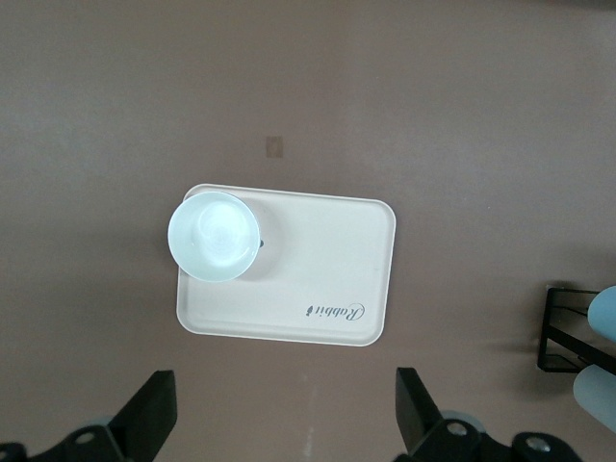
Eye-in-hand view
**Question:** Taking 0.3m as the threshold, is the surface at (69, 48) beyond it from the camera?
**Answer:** Yep.

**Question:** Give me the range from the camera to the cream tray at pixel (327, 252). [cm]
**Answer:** The cream tray at pixel (327, 252) sits about 55.2cm away.

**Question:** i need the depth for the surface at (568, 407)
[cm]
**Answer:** 59.7cm, roughly.

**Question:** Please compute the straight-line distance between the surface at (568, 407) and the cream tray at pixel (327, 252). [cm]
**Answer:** approx 46.8cm

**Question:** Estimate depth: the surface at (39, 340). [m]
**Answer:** Close to 0.554m.

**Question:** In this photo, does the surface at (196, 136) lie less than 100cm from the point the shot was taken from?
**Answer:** Yep.

